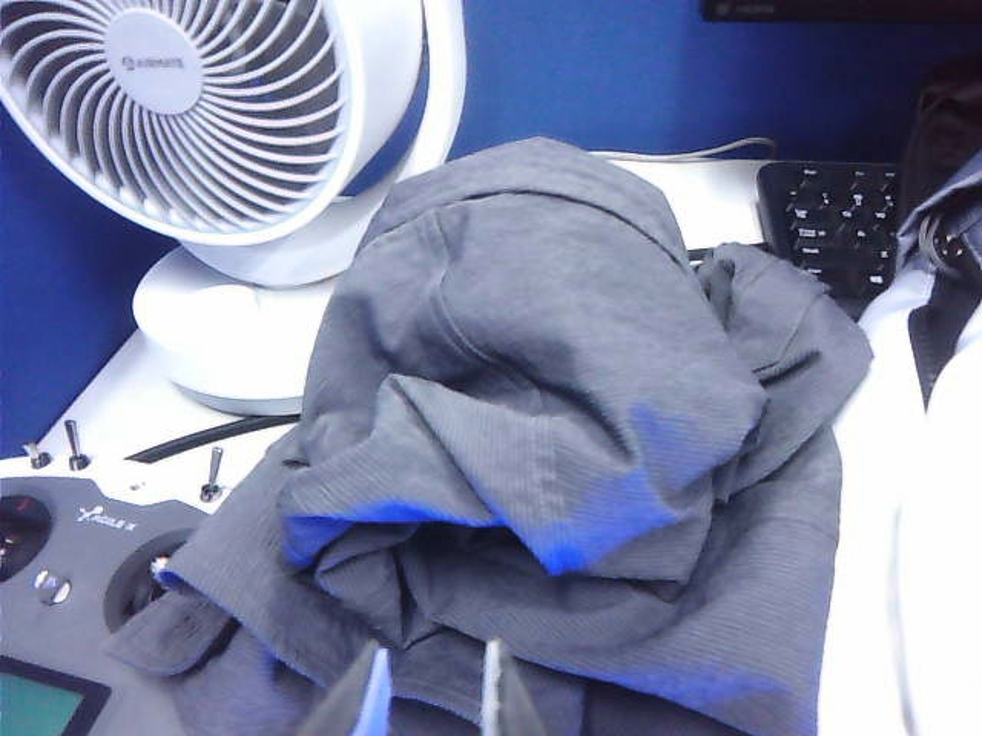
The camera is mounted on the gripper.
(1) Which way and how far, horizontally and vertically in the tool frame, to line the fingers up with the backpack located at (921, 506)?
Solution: To center the backpack located at (921, 506) on the tool axis, the gripper moves 13.3 centimeters to the right and 5.8 centimeters down.
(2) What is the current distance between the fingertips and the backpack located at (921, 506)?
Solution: 17.7 centimeters in a straight line.
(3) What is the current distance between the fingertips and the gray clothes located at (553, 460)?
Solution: 10.3 centimeters in a straight line.
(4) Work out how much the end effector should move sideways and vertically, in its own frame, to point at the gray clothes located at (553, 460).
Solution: Go 2.2 centimeters to the right and 3.7 centimeters down.
